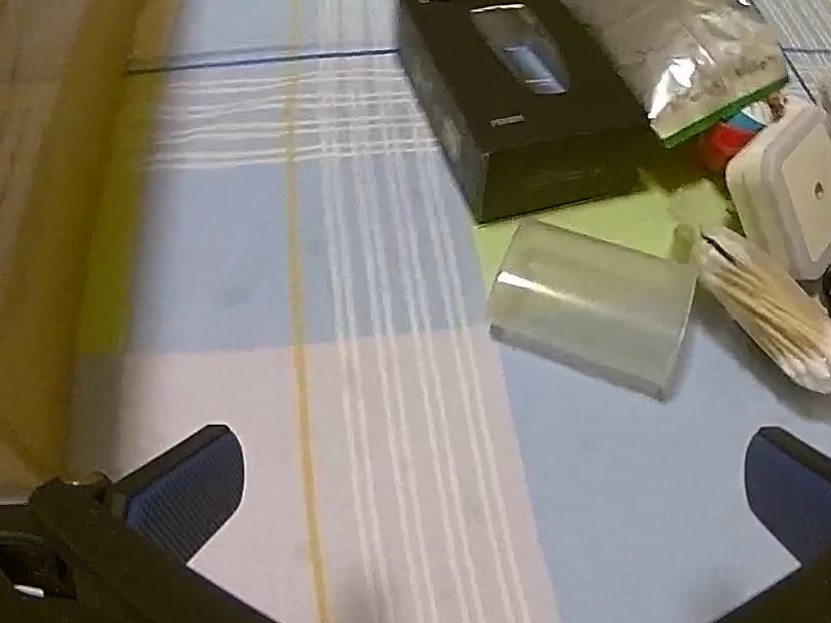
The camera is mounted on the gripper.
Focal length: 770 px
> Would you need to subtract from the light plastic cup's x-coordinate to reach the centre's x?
Yes
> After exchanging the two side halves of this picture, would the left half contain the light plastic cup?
Yes
